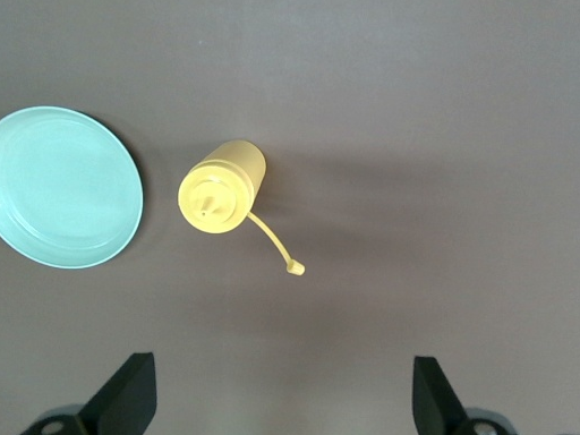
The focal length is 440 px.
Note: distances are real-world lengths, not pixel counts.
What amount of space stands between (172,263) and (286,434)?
1.017ft

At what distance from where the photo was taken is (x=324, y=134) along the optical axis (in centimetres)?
52.3

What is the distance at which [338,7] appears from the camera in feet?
1.574

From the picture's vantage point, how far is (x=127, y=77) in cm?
51.8

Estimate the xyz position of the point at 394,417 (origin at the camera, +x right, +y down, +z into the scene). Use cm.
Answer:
(15.4, 29.3, 63.9)

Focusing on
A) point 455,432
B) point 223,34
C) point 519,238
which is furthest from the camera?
point 519,238

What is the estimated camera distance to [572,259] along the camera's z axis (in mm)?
551

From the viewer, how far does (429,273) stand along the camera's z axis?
56.7 cm

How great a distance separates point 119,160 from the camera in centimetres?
53.9

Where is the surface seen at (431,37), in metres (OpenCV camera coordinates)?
(0.160, -0.204, 0.482)

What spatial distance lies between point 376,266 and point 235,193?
261 mm

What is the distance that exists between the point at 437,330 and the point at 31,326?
55.9cm

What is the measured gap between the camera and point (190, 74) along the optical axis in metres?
0.512

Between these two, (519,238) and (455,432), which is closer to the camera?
(455,432)

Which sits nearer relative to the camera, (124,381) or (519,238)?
(124,381)

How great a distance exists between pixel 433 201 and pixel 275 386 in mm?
343

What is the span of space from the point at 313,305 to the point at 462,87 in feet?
1.092

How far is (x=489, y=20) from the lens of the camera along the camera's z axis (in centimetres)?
47.3

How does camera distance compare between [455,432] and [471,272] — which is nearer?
[455,432]

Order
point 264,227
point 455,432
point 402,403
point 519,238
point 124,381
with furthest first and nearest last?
point 402,403
point 519,238
point 264,227
point 124,381
point 455,432

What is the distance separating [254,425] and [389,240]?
345 mm

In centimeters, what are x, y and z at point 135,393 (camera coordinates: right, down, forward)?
(-4.7, 5.4, 13.8)

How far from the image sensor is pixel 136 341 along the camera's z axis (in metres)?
0.624
